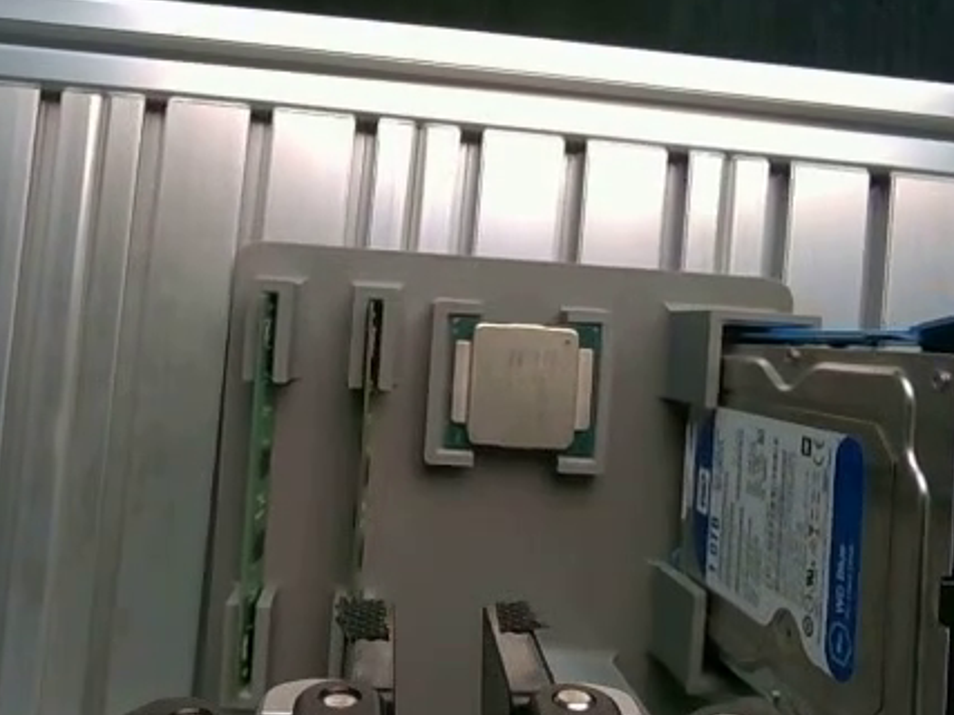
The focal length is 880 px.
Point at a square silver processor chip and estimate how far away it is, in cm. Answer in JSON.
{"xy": [523, 387], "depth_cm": 30.9}
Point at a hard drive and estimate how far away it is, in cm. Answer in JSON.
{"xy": [823, 470], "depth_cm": 22.4}
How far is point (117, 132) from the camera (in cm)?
32.9
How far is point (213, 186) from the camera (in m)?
0.329
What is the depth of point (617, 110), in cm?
33.7
